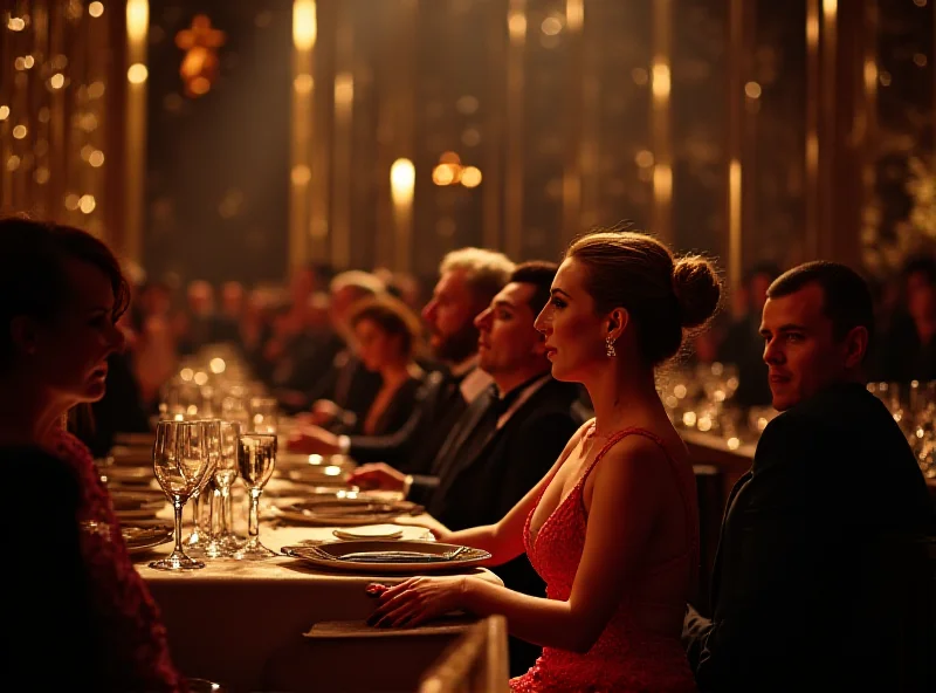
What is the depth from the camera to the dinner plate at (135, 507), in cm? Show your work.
Edges: (111, 501), (166, 502)
True size parallel to the image plane ≈ 12.7 cm
Size in pixels = √((166 - 111)² + (502 - 501)²) = 55 px
Focal length ≈ 1290 px
Distance from the camera = focal length · true size / size in pixels = 1290 · 12.7 / 55 = 297.9 cm
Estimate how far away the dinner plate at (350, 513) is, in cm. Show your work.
Edges: (278, 513), (423, 510)
True size parallel to the image plane ≈ 33.5 cm
Size in pixels = √((423 - 278)² + (513 - 510)²) = 145 px
Distance from the camera = focal length · true size / size in pixels = 1290 · 33.5 / 145 = 298.0 cm
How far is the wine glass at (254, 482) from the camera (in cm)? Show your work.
Edges: (258, 433), (254, 559)
True size parallel to the image plane ≈ 24.0 cm
Size in pixels = √((258 - 254)² + (559 - 433)²) = 126 px
Distance from the camera = focal length · true size / size in pixels = 1290 · 24.0 / 126 = 245.7 cm
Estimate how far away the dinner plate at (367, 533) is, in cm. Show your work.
Edges: (332, 533), (403, 532)
True size parallel to the image plane ≈ 14.4 cm
Size in pixels = √((403 - 332)² + (533 - 532)²) = 71 px
Distance from the camera = focal length · true size / size in pixels = 1290 · 14.4 / 71 = 261.6 cm
